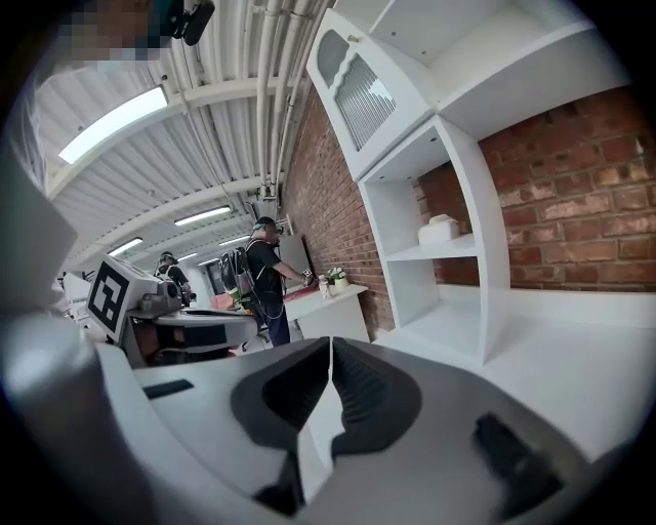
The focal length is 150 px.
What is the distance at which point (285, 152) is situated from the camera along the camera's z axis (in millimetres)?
1826

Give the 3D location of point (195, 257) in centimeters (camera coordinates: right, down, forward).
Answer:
(-380.6, -8.1, 351.5)

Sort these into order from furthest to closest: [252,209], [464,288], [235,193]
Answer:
[252,209]
[235,193]
[464,288]

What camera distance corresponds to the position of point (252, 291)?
1375 mm

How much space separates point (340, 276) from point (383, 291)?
40.5 centimetres

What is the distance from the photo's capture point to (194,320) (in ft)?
0.360

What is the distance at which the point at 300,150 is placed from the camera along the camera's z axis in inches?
62.43

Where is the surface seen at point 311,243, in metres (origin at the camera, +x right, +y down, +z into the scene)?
(-0.300, -0.254, 2.258)

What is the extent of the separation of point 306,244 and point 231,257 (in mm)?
1260

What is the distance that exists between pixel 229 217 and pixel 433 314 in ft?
14.817

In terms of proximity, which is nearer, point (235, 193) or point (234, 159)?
point (234, 159)

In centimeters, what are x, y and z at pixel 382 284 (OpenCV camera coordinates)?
(34.6, 16.1, 101.0)

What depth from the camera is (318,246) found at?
200.2cm

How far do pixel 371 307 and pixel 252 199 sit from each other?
11.619 ft

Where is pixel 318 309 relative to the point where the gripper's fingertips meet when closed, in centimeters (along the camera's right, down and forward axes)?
(-8.2, 27.3, 90.8)

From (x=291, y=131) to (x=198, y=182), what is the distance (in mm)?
1950

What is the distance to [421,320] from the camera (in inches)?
18.19

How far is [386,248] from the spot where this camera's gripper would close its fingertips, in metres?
0.399

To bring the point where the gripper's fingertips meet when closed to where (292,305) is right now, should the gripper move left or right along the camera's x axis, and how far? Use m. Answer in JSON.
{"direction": "left", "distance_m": 0.318}

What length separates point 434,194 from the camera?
20.48 inches

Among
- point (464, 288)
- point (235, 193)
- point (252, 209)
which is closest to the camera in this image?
point (464, 288)

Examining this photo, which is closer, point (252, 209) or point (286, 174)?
point (286, 174)

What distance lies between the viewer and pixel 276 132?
1.421 meters

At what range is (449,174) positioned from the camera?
43.6 cm

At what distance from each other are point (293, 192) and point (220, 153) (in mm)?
1292

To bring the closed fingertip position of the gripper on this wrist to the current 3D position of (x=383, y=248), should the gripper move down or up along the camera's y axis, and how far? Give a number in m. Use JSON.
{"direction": "up", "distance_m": 0.089}

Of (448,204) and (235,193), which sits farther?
(235,193)
